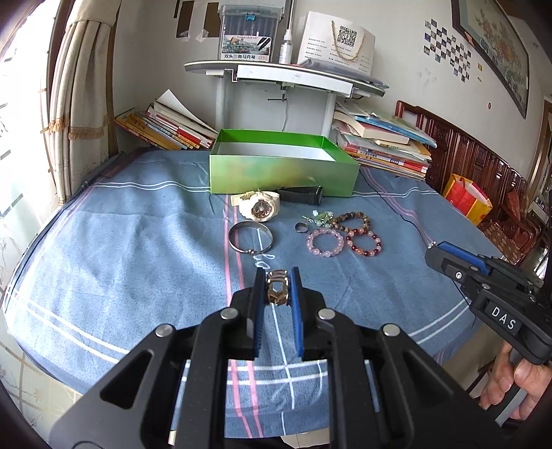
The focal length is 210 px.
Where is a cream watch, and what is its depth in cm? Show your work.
Position in the image: (257, 206)
Opposite edges: (238, 206), (279, 206)
Size in pixels = 279 − 238 = 41 px
Real size ≈ 5.9 cm
Distance = focal length × real size / size in pixels = 210 × 5.9 / 41 = 30.2 cm
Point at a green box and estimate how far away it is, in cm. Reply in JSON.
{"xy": [246, 161], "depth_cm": 33.3}
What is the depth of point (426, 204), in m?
0.445
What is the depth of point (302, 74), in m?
0.350
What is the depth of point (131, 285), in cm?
18.8
